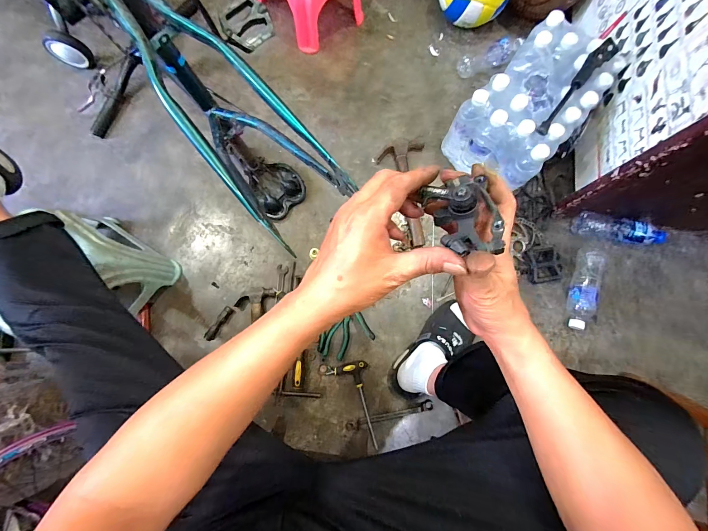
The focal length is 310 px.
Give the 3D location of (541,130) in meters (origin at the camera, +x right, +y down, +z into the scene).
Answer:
(0.406, -0.291, 0.665)

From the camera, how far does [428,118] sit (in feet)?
2.95

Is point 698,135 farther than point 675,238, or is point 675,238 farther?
point 675,238

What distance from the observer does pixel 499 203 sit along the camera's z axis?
0.937 ft

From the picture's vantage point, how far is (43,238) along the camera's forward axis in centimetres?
53.3

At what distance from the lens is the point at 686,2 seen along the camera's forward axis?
0.60 m

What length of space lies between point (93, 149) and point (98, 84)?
19.1cm

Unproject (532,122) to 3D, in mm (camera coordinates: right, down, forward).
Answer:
(388, -312, 671)

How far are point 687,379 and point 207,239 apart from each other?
1.33 meters

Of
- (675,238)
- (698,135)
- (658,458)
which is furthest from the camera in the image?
(675,238)

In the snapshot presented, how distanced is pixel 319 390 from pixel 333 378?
4.4 centimetres

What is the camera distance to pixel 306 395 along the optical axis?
75.6 centimetres

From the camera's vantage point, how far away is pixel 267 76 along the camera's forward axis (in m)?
0.98

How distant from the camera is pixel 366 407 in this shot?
2.474 feet

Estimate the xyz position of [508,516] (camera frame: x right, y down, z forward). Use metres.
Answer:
(0.163, 0.265, 0.325)

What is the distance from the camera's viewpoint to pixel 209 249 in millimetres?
839

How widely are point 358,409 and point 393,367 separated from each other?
0.13m

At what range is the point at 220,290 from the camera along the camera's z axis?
0.81 meters

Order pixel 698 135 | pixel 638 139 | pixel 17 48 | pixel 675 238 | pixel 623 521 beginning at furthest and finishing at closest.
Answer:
pixel 17 48, pixel 675 238, pixel 638 139, pixel 698 135, pixel 623 521

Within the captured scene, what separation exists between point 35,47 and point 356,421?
147.5cm

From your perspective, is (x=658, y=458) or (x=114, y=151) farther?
(x=114, y=151)

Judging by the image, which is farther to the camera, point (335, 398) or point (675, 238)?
point (675, 238)

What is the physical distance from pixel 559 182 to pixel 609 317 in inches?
15.41
